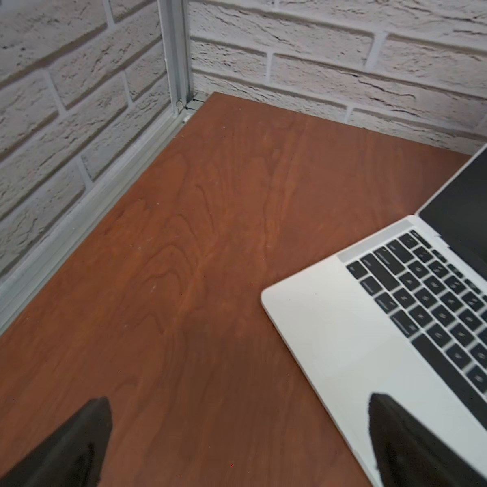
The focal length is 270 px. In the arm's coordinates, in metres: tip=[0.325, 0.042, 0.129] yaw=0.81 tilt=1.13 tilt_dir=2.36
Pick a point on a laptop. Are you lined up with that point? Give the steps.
Laptop: pixel (472, 313)
Spot straight below the gripper: (232, 437)
Error right in the picture: about 0.219 m
Error up in the picture: about 0.089 m
Picture right, in the arm's axes = (cos(yaw), sin(yaw)) = (cos(0.81), sin(0.81)) = (0.689, 0.724)
Picture up, in the arm's axes = (-sin(yaw), cos(yaw)) = (-0.724, 0.689)
Move = error right * picture right + error up * picture up = 0.219 * (0.689, 0.724) + 0.089 * (-0.724, 0.689) = (0.086, 0.220) m
Goal = tip + move = (0.325, 0.042) + (0.086, 0.220) = (0.411, 0.262) m
Distance to move = sqrt(0.086^2 + 0.220^2) = 0.236 m
Lined up (within 0.02 m)? 0.236 >= 0.02, so no
